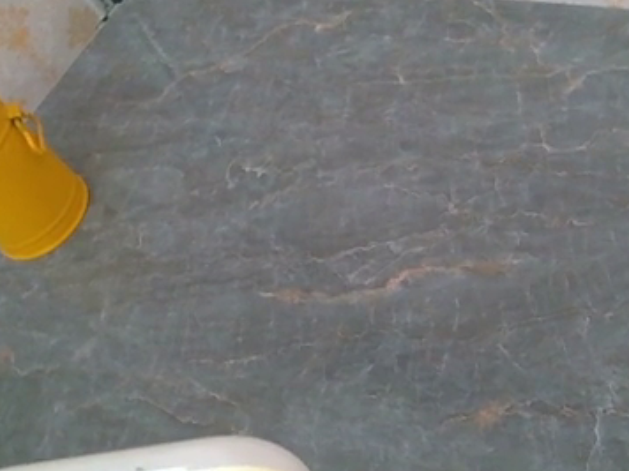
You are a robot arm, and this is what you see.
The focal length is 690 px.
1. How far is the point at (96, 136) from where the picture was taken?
0.669 metres.
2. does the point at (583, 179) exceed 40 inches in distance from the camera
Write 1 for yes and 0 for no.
0
